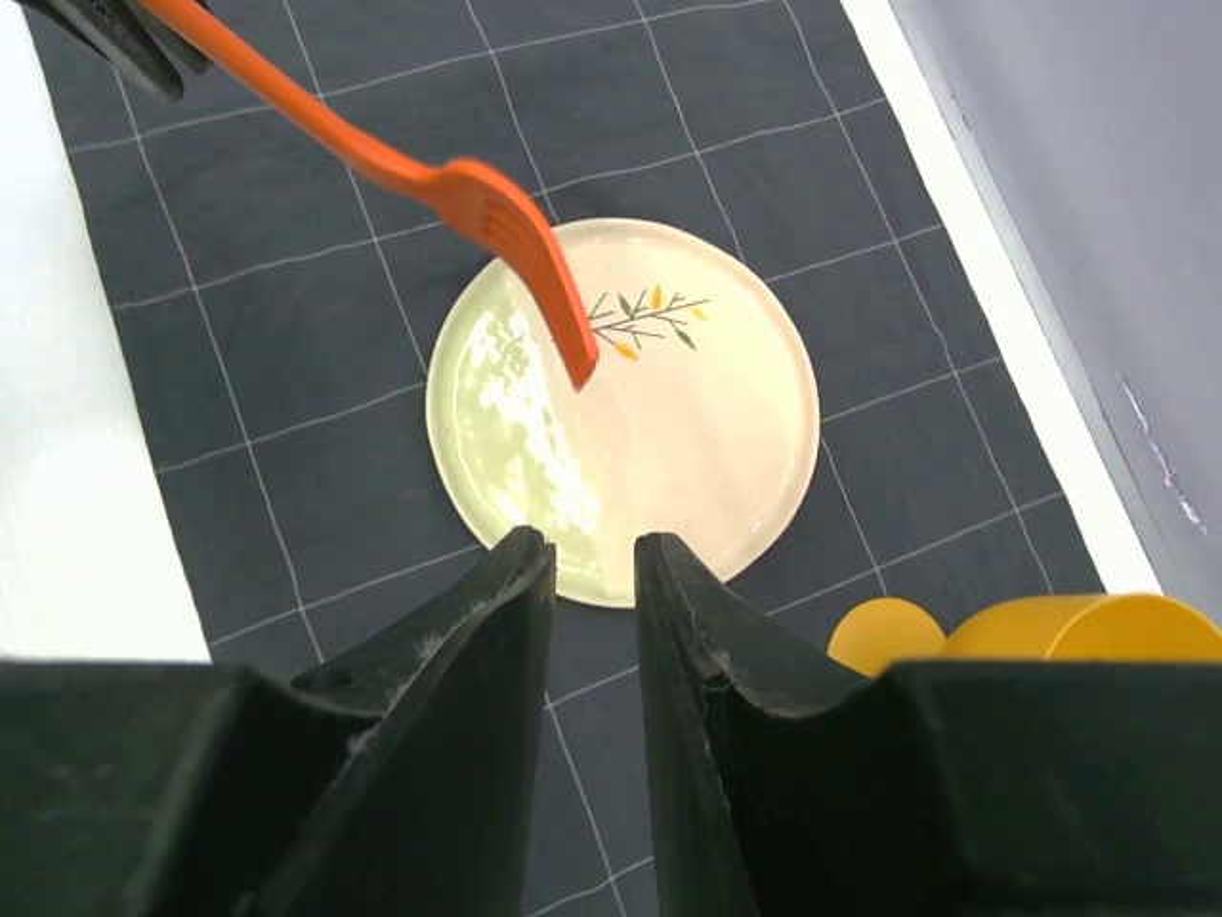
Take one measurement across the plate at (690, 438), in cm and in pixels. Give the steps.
True size ≈ 21.1 cm
Edge pixels: (435, 460), (809, 357)
Size in pixels = √((809 − 435)² + (460 − 357)²) = 388 px
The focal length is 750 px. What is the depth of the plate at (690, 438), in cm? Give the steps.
Distance = focal length × true size / size in pixels = 750 × 21.1 / 388 = 40.8 cm
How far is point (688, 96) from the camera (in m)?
0.448
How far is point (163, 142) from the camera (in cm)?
39.3
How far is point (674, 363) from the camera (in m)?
0.411
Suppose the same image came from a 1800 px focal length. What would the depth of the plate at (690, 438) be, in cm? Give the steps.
Distance = focal length × true size / size in pixels = 1800 × 21.1 / 388 = 97.9 cm
